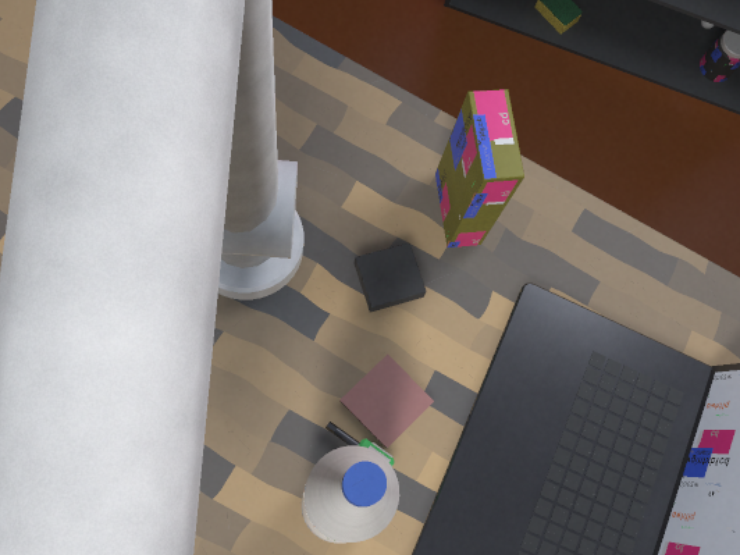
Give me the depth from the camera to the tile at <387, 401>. The picture puts the tile at <387, 401> at a depth of 90.3 cm.
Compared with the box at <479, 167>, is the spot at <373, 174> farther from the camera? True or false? True.
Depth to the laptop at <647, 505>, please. In this image, the depth of the laptop at <647, 505> is roughly 89.0 cm.
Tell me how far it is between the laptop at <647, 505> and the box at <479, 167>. A straight line from the laptop at <647, 505> to the box at <479, 167> would be 40.3 cm long.
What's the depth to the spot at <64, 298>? The camera depth at the spot at <64, 298> is 27.4 cm.
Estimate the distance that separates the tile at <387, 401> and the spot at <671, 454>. As the crow flies, the tile at <387, 401> to the spot at <671, 454> is 31.2 cm.
